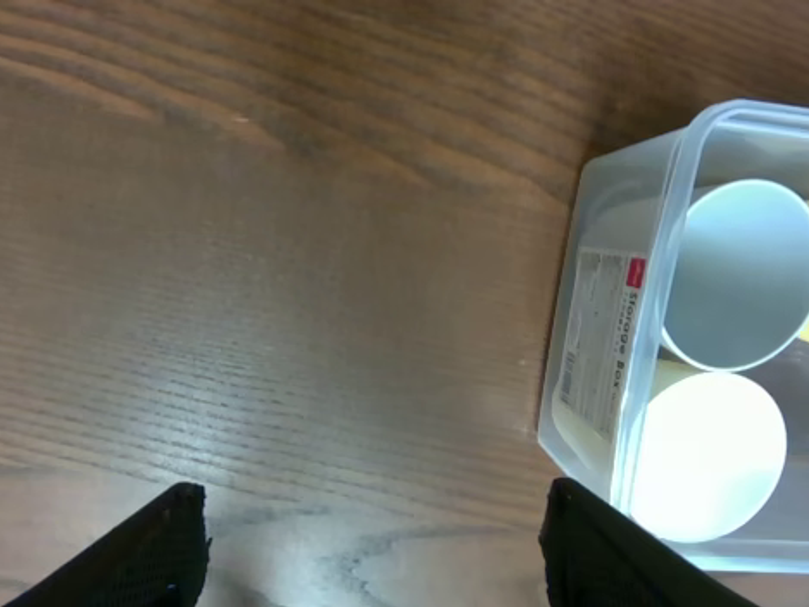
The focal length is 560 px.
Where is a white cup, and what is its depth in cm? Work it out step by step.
Position in the image: (713, 447)
Opposite edges: (695, 542), (728, 372)
Span in pixels = √((728 − 695)² + (542 − 372)²) = 173 px
Physical span ≈ 7.3 cm
Depth = focal length × physical span / span in pixels = 560 × 7.3 / 173 = 23.6 cm
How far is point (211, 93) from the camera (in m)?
0.27
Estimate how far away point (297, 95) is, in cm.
27.1
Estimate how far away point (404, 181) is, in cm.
28.5
